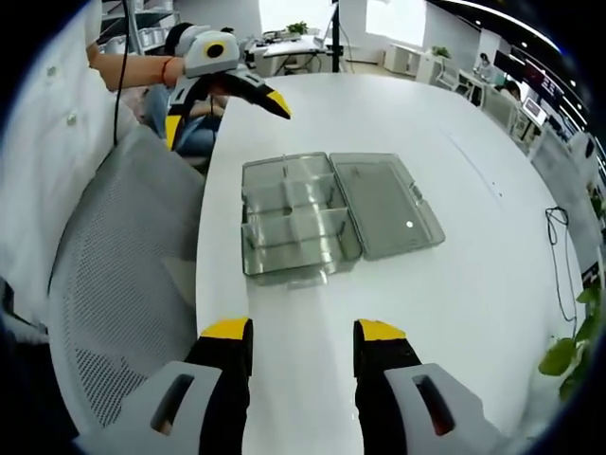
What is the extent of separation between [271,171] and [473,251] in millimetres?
326

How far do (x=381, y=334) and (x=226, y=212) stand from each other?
0.250 meters

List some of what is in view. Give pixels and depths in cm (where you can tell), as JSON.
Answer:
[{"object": "grey mesh chair", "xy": [124, 285]}, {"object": "box", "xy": [294, 223], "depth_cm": 20.9}]

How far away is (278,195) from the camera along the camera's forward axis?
0.246 metres

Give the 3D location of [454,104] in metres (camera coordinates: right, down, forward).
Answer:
(0.642, -0.544, 0.541)

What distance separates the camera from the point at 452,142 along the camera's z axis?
365 millimetres

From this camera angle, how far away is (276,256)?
0.758 feet

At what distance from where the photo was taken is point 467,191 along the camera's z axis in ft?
0.919

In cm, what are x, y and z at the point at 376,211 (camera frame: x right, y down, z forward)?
(8.8, -2.5, 23.2)

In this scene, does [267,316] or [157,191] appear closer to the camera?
[267,316]

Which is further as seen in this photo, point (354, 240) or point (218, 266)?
point (218, 266)

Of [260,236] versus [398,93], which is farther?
[398,93]

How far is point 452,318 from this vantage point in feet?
0.588

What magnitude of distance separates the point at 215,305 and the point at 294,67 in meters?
3.744

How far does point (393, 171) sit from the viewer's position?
269 mm

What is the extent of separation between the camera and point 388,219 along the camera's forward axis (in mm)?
227

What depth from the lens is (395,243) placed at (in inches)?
8.22

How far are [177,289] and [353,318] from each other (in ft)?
0.694
